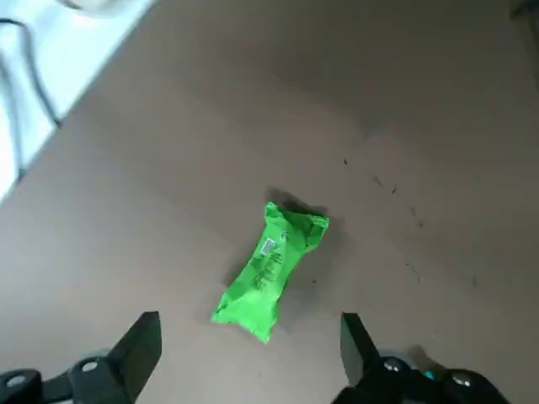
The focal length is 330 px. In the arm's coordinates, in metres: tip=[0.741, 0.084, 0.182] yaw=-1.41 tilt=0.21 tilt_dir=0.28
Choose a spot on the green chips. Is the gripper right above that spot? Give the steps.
Green chips: at (269, 269)
Where the gripper would land: (265, 280)
Gap right in the image ~ 0.004 m
Gap up in the image ~ 0.008 m
Image right, in the arm's axes = (cos(yaw), sin(yaw)) = (cos(-1.41), sin(-1.41)) = (0.160, -0.987)
Image up, in the arm's axes = (-sin(yaw), cos(yaw)) = (0.987, 0.160)
Move = gap right * image right + gap up * image up = 0.004 * (0.160, -0.987) + 0.008 * (0.987, 0.160) = (0.009, -0.003) m
Goal = tip + move = (0.741, 0.084) + (0.009, -0.003) = (0.750, 0.081) m
Length of the move = sqrt(0.009**2 + (-0.003)**2) = 0.009 m
Lined up (within 0.02 m)? 0.009 < 0.02, so yes
